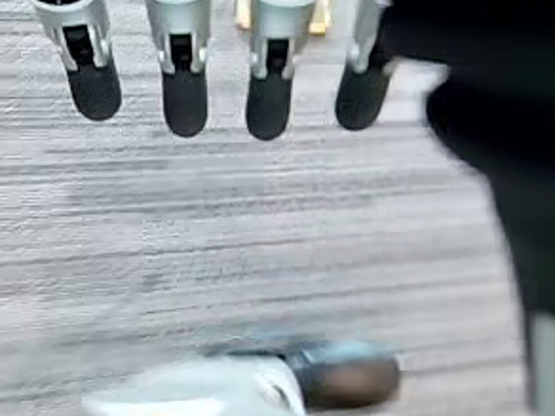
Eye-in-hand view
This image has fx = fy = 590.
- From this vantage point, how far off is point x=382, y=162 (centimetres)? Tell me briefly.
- 63.8cm.
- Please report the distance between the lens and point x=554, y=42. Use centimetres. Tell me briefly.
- Looks like 5.3cm.
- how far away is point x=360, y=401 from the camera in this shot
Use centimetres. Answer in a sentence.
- It's roughly 57.8cm from the lens.
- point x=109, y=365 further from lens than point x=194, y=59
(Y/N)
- Y
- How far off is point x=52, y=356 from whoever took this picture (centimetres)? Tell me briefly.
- 53.3cm or so.
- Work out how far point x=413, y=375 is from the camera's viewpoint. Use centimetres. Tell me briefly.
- 60.6cm from the camera.
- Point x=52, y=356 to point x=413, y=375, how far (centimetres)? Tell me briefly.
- Around 35.3cm.
